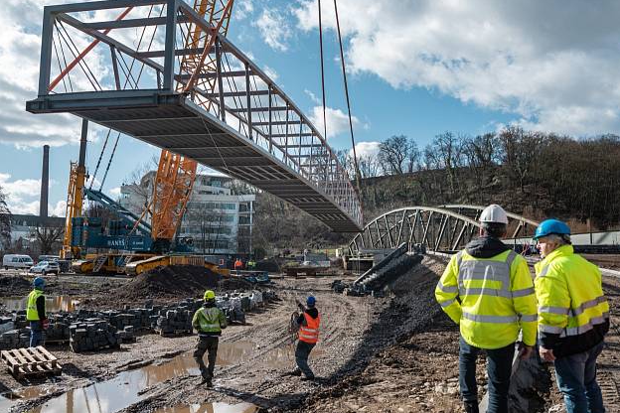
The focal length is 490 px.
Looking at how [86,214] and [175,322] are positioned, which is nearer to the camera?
[175,322]

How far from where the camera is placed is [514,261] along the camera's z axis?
13.2 ft

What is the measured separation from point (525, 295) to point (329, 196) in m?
26.0

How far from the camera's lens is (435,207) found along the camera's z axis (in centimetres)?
3056

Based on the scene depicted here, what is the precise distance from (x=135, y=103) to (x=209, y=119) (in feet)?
7.04

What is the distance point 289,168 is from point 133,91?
10.3m

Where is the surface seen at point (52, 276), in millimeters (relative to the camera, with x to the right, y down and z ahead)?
(-19211, 5218, 35208)

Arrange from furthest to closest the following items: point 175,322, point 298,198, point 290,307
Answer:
point 298,198 → point 290,307 → point 175,322

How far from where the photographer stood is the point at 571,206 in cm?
6621

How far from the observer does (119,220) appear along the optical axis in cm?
3614

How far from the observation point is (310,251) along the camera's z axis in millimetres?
72096

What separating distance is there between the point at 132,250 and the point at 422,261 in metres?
20.3

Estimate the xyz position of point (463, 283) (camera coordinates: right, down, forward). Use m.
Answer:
(1.31, 0.66, 4.23)

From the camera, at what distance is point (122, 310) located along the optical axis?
16447 millimetres

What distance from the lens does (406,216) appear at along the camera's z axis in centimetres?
4152

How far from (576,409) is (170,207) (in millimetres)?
33316

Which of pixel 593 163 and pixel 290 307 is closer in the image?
pixel 290 307

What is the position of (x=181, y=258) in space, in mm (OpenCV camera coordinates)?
(-8366, 3387, 31136)

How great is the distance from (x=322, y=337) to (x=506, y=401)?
9747mm

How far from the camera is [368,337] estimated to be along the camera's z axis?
42.7 ft

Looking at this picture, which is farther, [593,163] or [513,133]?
[513,133]

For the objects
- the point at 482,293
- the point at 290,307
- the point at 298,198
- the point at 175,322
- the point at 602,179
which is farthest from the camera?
the point at 602,179

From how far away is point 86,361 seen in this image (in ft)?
33.7
